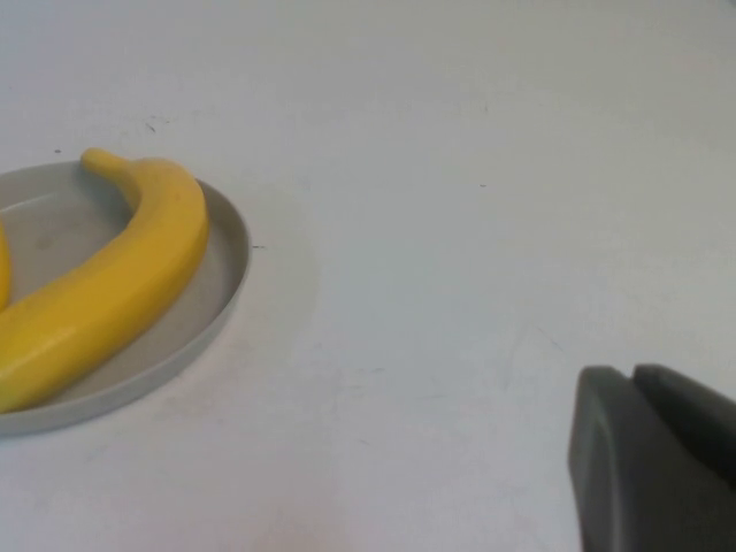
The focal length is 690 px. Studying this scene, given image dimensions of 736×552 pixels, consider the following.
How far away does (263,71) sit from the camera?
1.717ft

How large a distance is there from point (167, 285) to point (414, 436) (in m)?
0.12

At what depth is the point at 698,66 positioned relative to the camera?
576 mm

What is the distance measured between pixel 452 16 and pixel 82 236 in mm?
422

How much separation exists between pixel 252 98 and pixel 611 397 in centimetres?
42.7

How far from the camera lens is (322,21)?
609 millimetres

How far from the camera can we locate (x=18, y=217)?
36.3 cm

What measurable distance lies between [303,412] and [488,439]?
0.243 feet

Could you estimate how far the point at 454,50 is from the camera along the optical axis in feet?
1.89

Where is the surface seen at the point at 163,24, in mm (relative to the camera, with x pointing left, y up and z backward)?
(162, 216, -582)

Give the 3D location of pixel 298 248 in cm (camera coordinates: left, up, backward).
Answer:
(3.1, 1.8, -35.9)

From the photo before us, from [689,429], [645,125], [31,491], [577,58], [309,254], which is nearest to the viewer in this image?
[689,429]

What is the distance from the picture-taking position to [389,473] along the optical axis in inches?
10.19

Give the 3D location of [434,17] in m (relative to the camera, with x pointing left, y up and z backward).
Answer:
(-0.069, 0.242, -0.632)

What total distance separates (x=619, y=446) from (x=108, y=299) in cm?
21.3

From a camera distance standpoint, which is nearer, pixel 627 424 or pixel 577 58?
pixel 627 424

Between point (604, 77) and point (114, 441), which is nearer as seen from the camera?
point (114, 441)

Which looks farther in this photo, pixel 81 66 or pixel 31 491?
pixel 81 66

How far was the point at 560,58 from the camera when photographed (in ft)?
1.88

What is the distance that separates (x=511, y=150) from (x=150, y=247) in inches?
10.22

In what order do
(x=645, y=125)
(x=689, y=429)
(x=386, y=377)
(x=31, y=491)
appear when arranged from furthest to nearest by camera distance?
(x=645, y=125)
(x=386, y=377)
(x=31, y=491)
(x=689, y=429)

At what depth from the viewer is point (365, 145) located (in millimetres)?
446

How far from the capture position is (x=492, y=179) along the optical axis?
1.382ft
